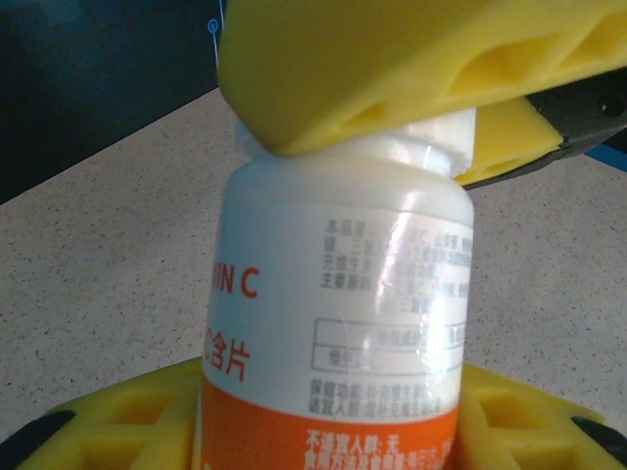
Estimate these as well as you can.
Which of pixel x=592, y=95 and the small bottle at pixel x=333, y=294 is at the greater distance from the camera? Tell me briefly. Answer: It's pixel x=592, y=95.
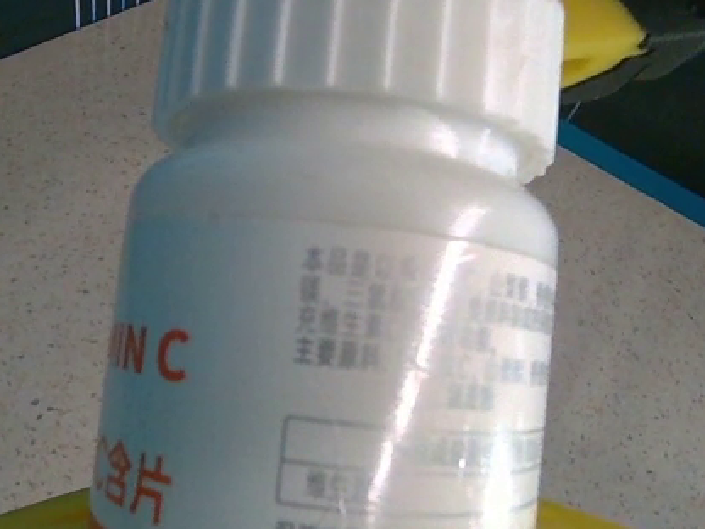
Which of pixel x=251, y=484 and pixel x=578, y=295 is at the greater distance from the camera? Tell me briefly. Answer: It's pixel x=578, y=295.
